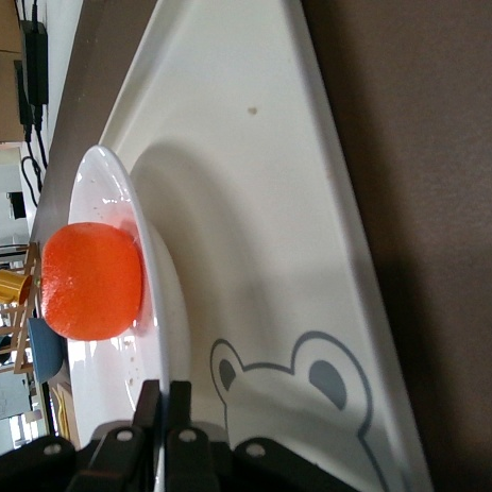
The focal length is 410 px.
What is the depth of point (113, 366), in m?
0.29
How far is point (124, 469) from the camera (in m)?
0.10
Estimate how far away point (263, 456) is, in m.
0.11
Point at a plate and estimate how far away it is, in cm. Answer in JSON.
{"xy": [109, 369], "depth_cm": 29.3}
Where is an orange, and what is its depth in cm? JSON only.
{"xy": [92, 284], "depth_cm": 21.5}
